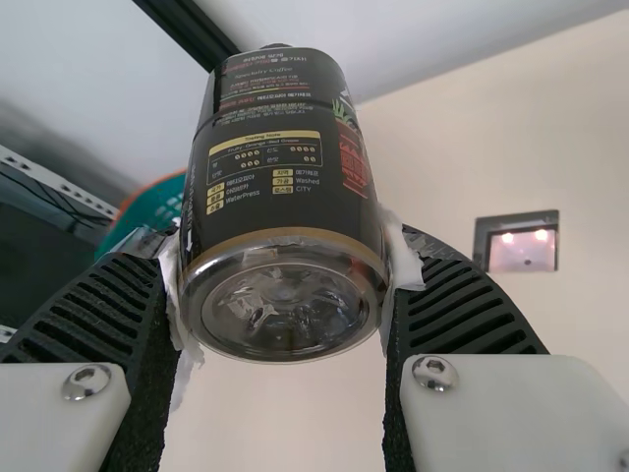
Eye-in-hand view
In this image, the depth of pixel (x=525, y=215) is roughly 299 millimetres.
Between pixel (x=454, y=362) and pixel (x=368, y=306), the one closer to the camera is pixel (x=454, y=362).
Between pixel (x=275, y=297) and pixel (x=305, y=40), the one closer to the camera is pixel (x=275, y=297).
From the viewpoint of this photo, pixel (x=56, y=310) is 80 millimetres away.
The distance between the camera and pixel (x=476, y=280) comes out to 89 millimetres.
The actual distance between pixel (x=275, y=297) and pixel (x=525, y=215) is close to 266 millimetres.
Measured point to point, pixel (x=368, y=306) and pixel (x=56, y=310) are 71 millimetres apart.
